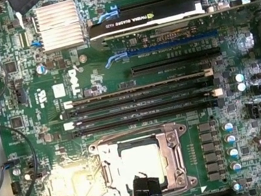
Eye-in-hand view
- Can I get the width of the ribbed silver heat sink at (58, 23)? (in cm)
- ~4.2 cm
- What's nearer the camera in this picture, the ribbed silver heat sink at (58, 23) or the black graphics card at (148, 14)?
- the black graphics card
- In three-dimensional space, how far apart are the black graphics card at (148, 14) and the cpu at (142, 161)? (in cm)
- ~14.3 cm
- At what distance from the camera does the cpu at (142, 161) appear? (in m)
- ~0.261 m
